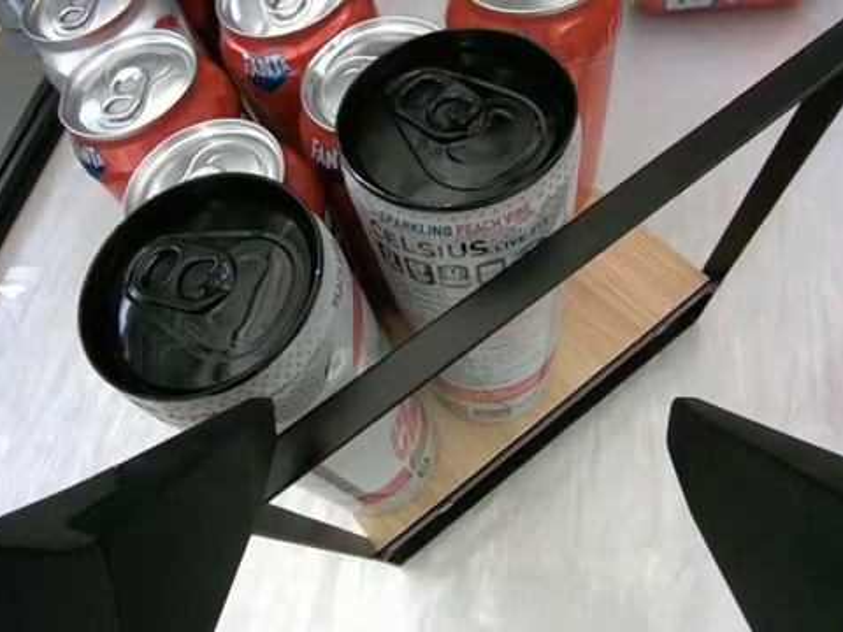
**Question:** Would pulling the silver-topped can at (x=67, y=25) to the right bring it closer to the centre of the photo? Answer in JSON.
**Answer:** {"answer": "yes"}

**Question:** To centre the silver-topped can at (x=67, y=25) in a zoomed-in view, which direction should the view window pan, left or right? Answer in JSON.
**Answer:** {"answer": "left"}

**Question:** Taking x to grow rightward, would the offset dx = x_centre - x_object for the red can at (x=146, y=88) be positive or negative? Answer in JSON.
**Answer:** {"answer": "positive"}

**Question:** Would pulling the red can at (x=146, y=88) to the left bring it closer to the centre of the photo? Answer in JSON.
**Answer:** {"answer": "no"}

